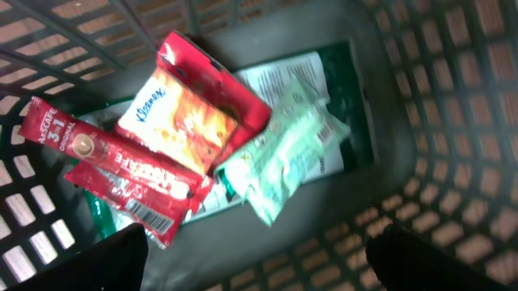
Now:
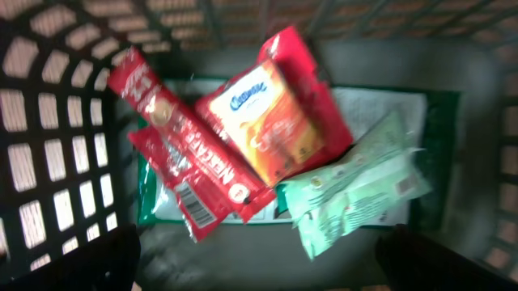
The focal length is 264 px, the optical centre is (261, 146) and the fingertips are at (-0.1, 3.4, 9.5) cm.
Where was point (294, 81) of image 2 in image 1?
[196, 77]
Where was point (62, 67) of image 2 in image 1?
out of view
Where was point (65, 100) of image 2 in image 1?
out of view
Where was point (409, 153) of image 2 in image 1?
[319, 105]
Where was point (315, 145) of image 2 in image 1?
[228, 125]
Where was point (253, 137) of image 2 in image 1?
[169, 138]
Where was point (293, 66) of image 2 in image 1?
[191, 65]
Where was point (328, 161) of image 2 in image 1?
[252, 135]
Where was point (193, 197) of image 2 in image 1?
[144, 209]
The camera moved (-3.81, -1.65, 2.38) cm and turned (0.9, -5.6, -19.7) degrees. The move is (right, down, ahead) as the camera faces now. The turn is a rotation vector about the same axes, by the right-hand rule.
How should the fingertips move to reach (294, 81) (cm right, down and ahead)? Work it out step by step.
Same point in image 1: (196, 77)
Lens distortion: small
Without the rotation = (196, 77) rotated by (-0.9, 5.6, 19.7) degrees = (248, 69)
Parallax in x = 248 − 294 = -46 px
Pixels from centre = 248 − 261 = -13 px
Depth = (focal length × move right − pixels from centre × move ahead) ÷ parallax = (264 × (-3.81) − (-13) × 2.38) ÷ (-46) = (-1005.84 − (-30.94)) ÷ (-46) = -974.9 ÷ (-46) = 21.2 cm
Right of the camera = (x − centre x) × depth ÷ focal length = (294 − 261) × 21.2 ÷ 264 = 2.6 cm
Down from the camera = (y − centre y) × depth ÷ focal length = (81 − 146) × 21.2 ÷ 264 = -5.2 cm
From the fingertips = (right, down, depth) − fingertips = (2.6, -5.2, 21.2) − (-0.1, 3.4, 9.5) = (2.7, -8.6, 11.7) cm
Would closing now pinch that exact spot? no
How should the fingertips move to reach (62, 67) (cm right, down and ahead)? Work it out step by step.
Same point in image 1: out of view, so can't triangulate
Depth by eye ≈ 17.2 cm
Right of the camera = (x − centre x) × depth ÷ focal length = (62 − 261) × 17.2 ÷ 264 = -13.0 cm
Down from the camera = (y − centre y) × depth ÷ focal length = (67 − 146) × 17.2 ÷ 264 = -5.1 cm
From the fingertips = (right, down, depth) − fingertips = (-13.0, -5.1, 17.2) − (-0.1, 3.4, 9.5) = (-12.9, -8.5, 7.7) cm
Would closing now pinch that exact spot? no
